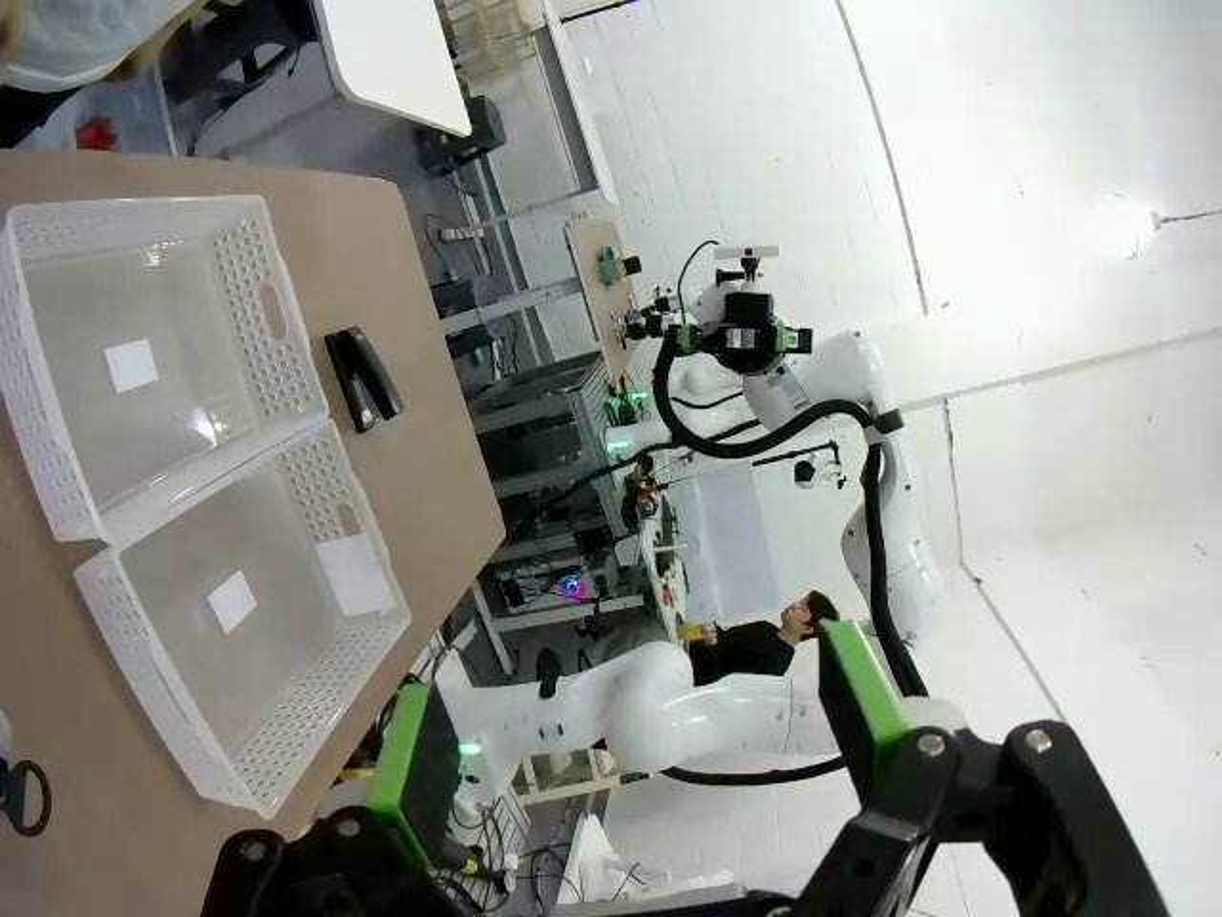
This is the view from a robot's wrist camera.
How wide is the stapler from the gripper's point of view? 5.6cm.
